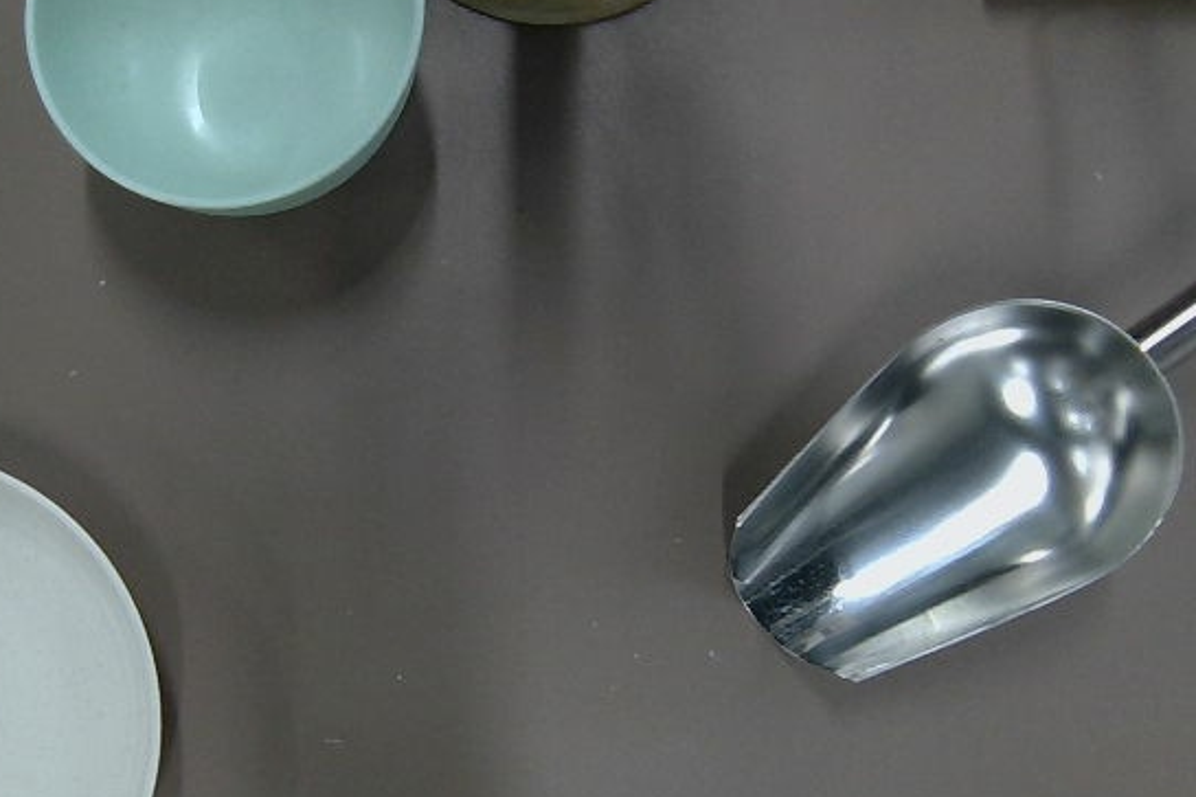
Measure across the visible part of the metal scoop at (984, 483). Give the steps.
Actual size ≈ 10.1 cm
Edge pixels: (921, 334), (1037, 609)
Size in pixels = sqrt((1037 - 921)^2 + (609 - 334)^2) = 298 px
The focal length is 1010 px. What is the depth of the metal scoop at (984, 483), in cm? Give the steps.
Depth = focal length * actual size / size in pixels = 1010 * 10.1 / 298 = 34.2 cm
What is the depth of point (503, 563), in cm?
37.5
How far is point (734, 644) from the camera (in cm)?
36.8
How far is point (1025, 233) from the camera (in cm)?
37.1
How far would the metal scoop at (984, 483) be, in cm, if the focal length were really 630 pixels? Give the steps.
Depth = focal length * actual size / size in pixels = 630 * 10.1 / 298 = 21.4 cm
